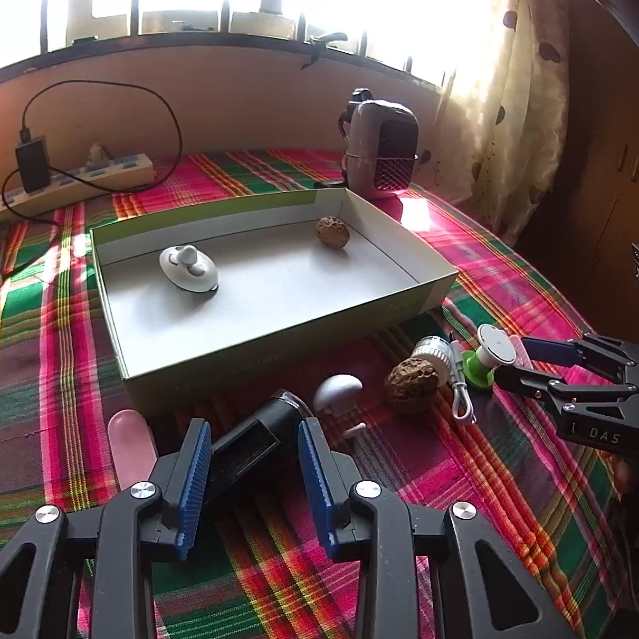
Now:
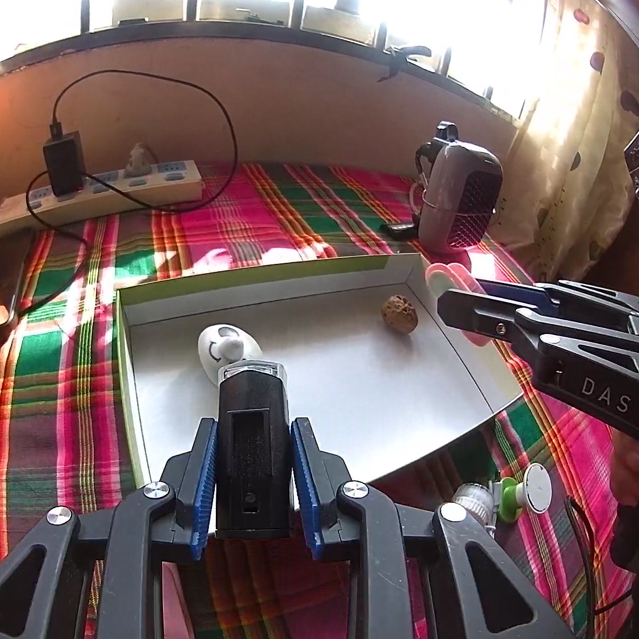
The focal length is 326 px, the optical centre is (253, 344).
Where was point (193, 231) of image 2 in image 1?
[150, 202]
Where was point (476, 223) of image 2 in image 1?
[399, 167]
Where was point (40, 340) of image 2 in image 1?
[23, 291]
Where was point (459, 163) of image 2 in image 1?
[373, 116]
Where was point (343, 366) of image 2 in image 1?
[287, 272]
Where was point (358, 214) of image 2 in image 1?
[293, 179]
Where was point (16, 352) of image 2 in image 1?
[2, 303]
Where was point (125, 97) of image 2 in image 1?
[82, 106]
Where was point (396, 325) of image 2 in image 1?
[330, 240]
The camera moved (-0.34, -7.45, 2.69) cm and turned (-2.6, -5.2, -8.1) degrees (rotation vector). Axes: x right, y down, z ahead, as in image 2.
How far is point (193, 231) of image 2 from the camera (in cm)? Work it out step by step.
Match in image 1: (150, 202)
Lens distortion: too large to triangulate
Depth by eye ≈ 29.2 cm
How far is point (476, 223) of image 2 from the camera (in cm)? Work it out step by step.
Match in image 1: (399, 167)
Lens distortion: too large to triangulate
Depth by eye ≈ 28.7 cm
